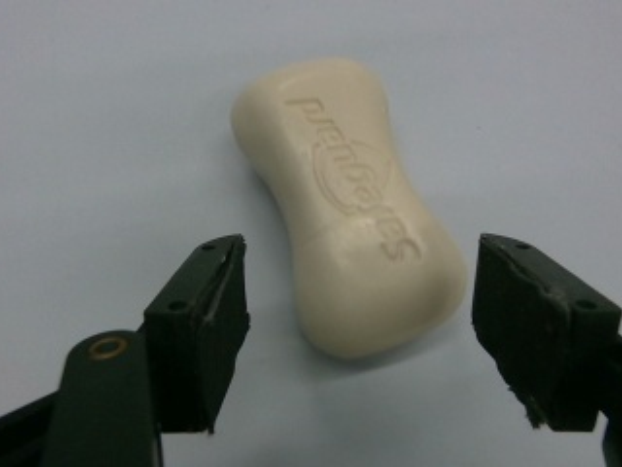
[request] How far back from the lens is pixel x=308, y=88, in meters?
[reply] 0.121 meters
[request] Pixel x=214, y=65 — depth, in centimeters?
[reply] 16.2 centimeters
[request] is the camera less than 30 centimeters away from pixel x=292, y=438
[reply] yes
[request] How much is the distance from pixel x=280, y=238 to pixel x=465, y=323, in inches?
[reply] 2.8 inches
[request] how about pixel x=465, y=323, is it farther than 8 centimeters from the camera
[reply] yes
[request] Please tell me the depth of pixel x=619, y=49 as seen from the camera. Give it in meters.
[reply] 0.173 meters
